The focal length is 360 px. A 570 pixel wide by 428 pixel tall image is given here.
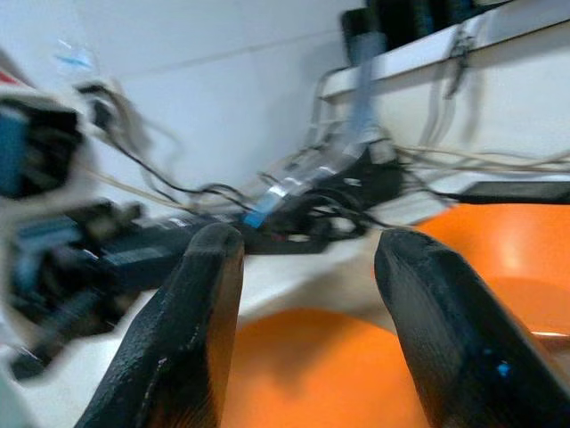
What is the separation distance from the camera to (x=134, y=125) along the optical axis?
0.65 meters

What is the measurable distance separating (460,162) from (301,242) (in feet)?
0.84

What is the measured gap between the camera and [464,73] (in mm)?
453

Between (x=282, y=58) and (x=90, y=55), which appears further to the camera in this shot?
(x=282, y=58)

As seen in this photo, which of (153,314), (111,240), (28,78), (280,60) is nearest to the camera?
(153,314)

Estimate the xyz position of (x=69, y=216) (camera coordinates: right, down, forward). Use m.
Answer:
(-0.098, 0.004, 0.163)

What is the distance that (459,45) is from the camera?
1.475 feet

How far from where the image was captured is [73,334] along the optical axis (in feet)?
0.50

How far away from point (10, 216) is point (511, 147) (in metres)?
0.51

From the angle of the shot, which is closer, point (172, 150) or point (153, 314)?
point (153, 314)

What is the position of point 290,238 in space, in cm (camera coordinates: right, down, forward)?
(1.0, 4.4, 52.0)

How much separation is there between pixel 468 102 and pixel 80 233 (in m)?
0.49

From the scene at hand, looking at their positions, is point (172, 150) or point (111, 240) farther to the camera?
point (172, 150)

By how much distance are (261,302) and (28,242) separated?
11.43 inches

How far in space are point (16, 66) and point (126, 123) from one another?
0.572 feet

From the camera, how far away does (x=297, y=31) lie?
76.7 cm

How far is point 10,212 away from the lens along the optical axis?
0.519 ft

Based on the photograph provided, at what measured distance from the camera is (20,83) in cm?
56.5

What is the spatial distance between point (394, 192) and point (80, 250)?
53.3 centimetres

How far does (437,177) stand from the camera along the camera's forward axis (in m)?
0.55

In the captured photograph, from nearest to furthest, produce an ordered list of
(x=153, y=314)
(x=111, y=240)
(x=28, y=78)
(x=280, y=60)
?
1. (x=153, y=314)
2. (x=111, y=240)
3. (x=28, y=78)
4. (x=280, y=60)

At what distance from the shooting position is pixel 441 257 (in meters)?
0.07

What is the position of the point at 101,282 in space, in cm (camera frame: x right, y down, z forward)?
(-8.4, 3.4, 16.5)
